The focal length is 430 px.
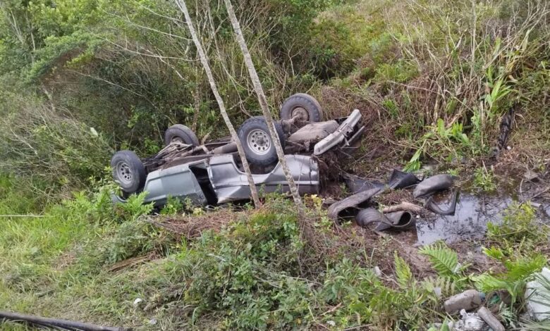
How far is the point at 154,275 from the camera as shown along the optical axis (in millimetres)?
3986

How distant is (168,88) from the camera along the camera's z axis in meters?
7.66

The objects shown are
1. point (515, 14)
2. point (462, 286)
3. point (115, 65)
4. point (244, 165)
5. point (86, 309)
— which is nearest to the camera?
point (462, 286)

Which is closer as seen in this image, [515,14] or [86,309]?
[86,309]

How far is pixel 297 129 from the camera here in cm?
597

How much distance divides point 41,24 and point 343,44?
5938mm

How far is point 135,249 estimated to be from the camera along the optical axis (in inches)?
179

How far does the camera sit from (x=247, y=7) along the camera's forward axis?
7.65 metres

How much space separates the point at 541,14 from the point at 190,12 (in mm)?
5350

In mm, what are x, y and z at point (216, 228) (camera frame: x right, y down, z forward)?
(-594, 645, 4348)

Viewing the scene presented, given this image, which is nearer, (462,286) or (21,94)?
(462,286)

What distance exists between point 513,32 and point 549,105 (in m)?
1.19

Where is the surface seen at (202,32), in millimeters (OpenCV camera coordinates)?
(-1268, -2309, 7395)

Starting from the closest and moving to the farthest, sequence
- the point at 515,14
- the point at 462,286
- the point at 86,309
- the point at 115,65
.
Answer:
the point at 462,286, the point at 86,309, the point at 515,14, the point at 115,65

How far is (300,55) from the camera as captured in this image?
8.18m

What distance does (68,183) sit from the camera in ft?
21.8

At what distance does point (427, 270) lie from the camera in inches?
142

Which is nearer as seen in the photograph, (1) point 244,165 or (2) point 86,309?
(2) point 86,309

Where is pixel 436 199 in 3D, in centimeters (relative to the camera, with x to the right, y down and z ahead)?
(183, 39, 483)

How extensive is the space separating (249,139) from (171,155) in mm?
1434

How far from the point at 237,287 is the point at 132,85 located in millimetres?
5181

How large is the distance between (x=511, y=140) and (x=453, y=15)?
2.19m

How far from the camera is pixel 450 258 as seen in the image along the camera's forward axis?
3270 millimetres
